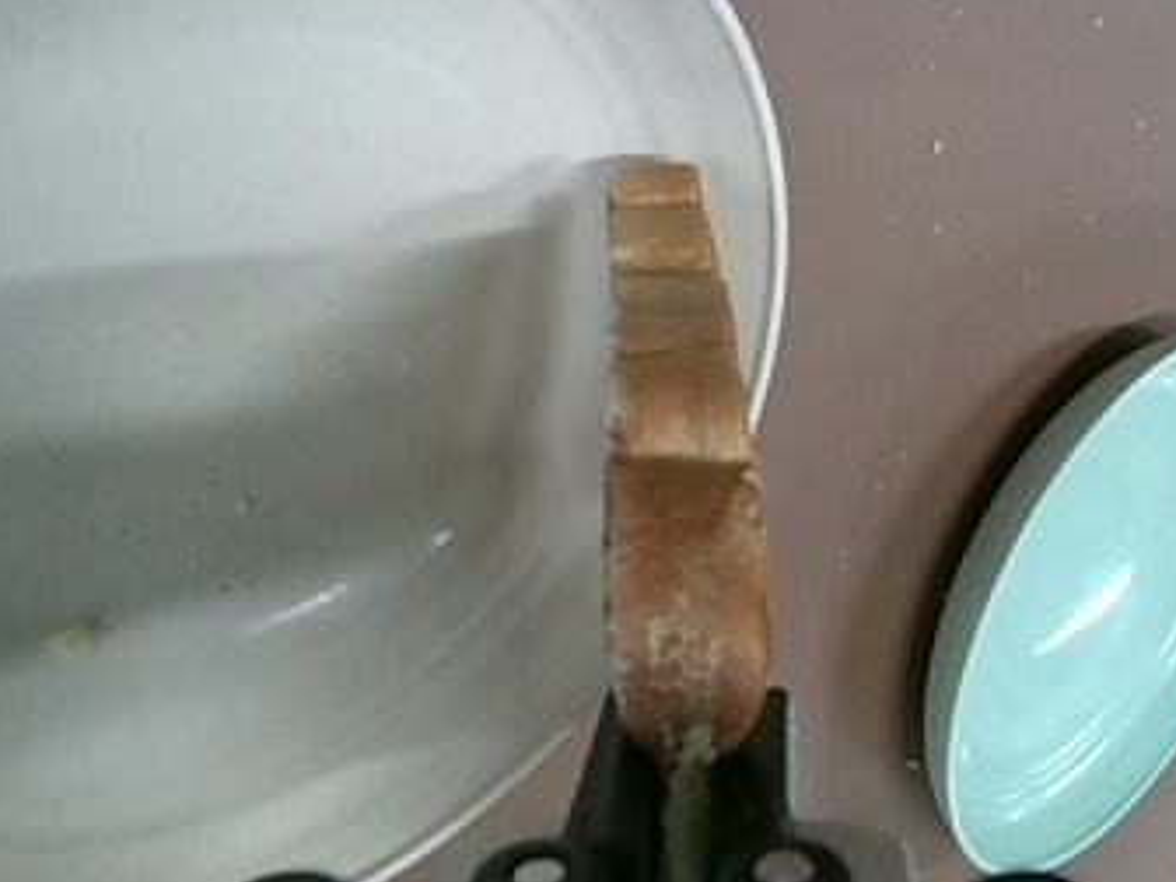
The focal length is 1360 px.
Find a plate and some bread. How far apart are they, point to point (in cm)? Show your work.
Plate: pixel (1111, 572), depth ≈ 49.1 cm
Bread: pixel (684, 533), depth ≈ 14.2 cm
Offset across the image ≈ 15.7 cm
Depth offset = 49.1 - 14.2 = 34.9 cm
Total distance = √(offset across the image² + depth offset²) = √(15.7² + 34.9²) = 38.3 cm
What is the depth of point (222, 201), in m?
0.218
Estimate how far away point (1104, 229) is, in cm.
42.8
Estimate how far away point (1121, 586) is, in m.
0.499
